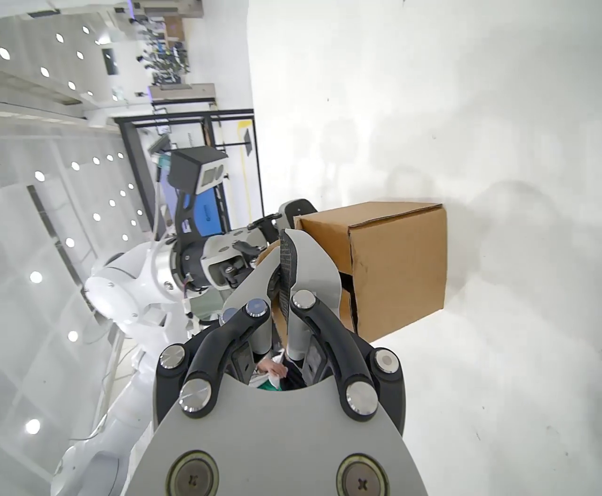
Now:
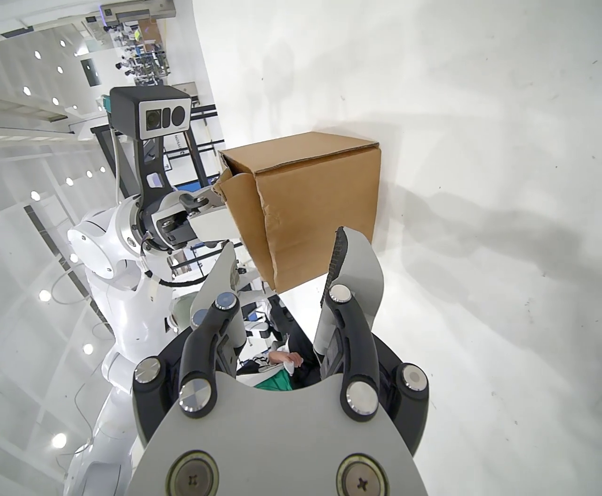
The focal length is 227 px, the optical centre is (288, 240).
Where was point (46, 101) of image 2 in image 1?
[62, 84]
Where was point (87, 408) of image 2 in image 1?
[65, 397]
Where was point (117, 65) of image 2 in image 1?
[138, 58]
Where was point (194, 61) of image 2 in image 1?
[215, 63]
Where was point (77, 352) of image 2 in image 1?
[61, 339]
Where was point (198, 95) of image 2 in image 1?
[215, 97]
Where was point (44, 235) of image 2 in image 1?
[43, 216]
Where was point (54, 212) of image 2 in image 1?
[56, 194]
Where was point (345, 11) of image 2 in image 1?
[458, 60]
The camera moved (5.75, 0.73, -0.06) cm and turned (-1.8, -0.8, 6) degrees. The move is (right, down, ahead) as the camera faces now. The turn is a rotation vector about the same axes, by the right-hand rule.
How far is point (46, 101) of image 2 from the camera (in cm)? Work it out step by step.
In image 1: (62, 84)
Lens distortion: too large to triangulate
Estimated depth ≈ 385.2 cm
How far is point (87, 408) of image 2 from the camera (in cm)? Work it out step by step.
In image 1: (65, 397)
Lens distortion: too large to triangulate
Estimated depth ≈ 365.7 cm
